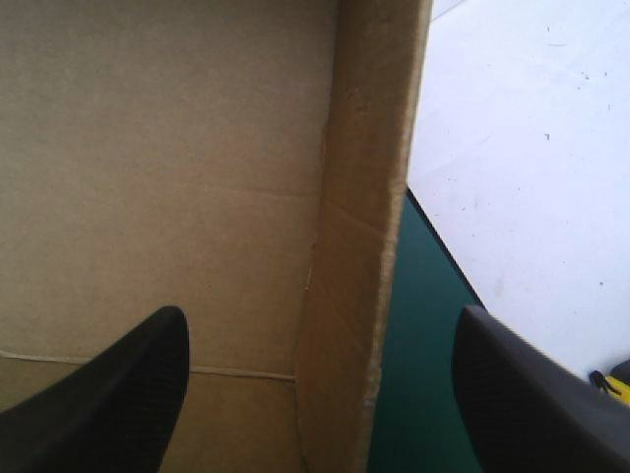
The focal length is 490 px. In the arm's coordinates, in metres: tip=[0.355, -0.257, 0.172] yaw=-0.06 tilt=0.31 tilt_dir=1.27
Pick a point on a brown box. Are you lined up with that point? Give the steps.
Brown box: pixel (149, 149)
Where the gripper would land: (301, 275)
Gap right in the picture ≈ -0.063 m
Gap up in the picture ≈ 0.051 m
Picture right, in the arm's axes = (cos(yaw), sin(yaw)) = (cos(-0.06), sin(-0.06)) = (0.998, -0.060)
Picture up, in the arm's axes = (-sin(yaw), cos(yaw)) = (0.060, 0.998)
Move = gap right × picture right + gap up × picture up = -0.063 × (0.998, -0.060) + 0.051 × (0.060, 0.998) = (-0.060, 0.055) m
Goal = tip + move = (0.355, -0.257) + (-0.060, 0.055) = (0.295, -0.202) m
Length of the move = √((-0.060)² + 0.055²) = 0.081 m
Lined up (within 0.02 m)? 0.081 ≥ 0.02, so no
